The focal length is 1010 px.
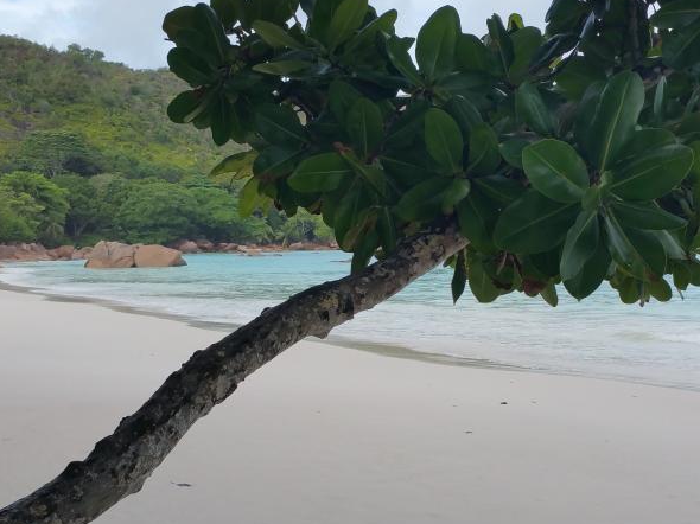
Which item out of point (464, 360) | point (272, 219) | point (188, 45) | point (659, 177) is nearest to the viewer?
point (659, 177)

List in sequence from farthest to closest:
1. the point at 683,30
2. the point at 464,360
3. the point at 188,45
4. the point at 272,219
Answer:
the point at 272,219
the point at 464,360
the point at 188,45
the point at 683,30

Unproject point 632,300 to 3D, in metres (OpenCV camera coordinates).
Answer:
(0.50, 0.07, 1.75)

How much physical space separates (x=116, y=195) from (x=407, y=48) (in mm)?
65037

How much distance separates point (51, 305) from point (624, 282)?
15976mm

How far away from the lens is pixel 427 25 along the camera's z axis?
1.35m

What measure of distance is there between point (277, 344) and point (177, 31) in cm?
53

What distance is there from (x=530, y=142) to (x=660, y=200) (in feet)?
0.95

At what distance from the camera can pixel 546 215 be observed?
1113mm

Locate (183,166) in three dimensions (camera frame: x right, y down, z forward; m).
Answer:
(-12.43, -7.10, 76.00)

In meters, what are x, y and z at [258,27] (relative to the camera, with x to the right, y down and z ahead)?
(-0.13, -0.33, 1.43)

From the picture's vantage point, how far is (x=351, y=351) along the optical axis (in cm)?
1024

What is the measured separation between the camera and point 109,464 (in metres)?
1.29

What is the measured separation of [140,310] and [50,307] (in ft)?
5.54

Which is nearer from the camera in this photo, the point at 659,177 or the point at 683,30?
the point at 659,177

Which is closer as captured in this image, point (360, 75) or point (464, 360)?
point (360, 75)

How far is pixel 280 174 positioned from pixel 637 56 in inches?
22.2

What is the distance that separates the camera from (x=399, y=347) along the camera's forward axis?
36.6ft

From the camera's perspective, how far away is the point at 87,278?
3257 cm

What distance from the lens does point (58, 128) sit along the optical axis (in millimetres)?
73788

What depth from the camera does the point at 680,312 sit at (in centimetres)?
1799

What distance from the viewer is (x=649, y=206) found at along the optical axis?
1.05 metres

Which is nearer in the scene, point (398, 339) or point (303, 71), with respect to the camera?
point (303, 71)
